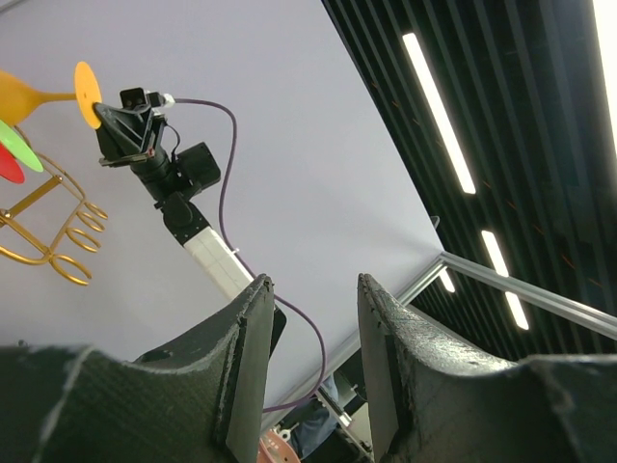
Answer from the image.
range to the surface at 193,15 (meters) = 0.720
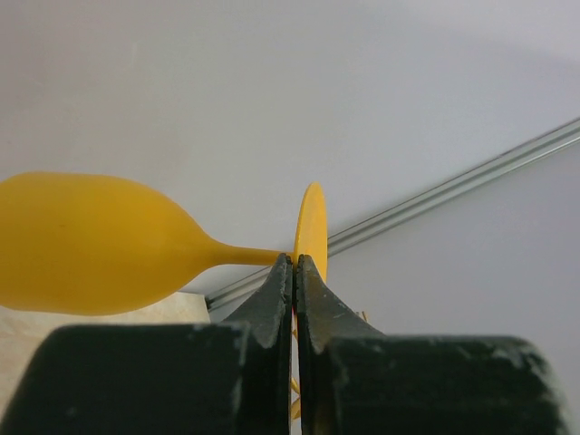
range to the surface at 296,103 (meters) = 0.361
